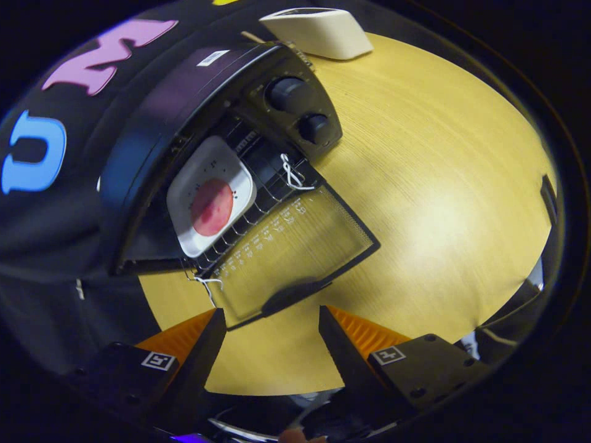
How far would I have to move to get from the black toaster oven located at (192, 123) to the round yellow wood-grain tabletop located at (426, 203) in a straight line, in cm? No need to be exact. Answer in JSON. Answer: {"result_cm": 28}
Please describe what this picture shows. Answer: A gripper's two jaws face a black appliance with its door lowered and a pink, round item on a white dish inside, all resting on a yellowish surface.
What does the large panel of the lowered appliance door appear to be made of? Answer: The panel appears to be made of clear glass.
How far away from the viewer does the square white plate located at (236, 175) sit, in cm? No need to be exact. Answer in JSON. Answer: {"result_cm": 24}
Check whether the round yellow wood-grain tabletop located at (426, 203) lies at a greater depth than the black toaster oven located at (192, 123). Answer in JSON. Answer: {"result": true}
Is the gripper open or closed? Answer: It is open.
